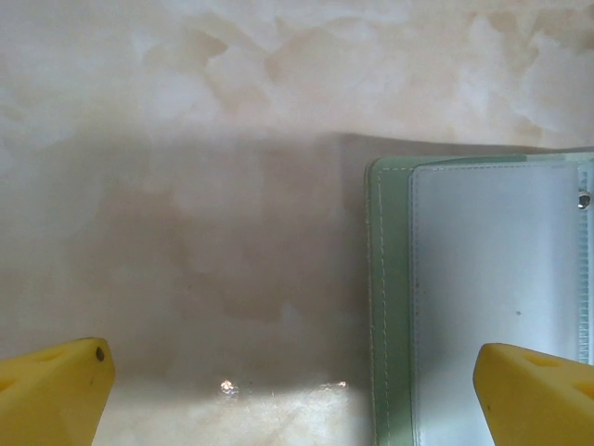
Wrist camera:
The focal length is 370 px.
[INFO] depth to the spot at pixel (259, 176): 11 centimeters.
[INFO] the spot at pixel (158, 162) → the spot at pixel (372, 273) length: 7 centimeters.
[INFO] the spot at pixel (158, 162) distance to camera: 11 centimeters.
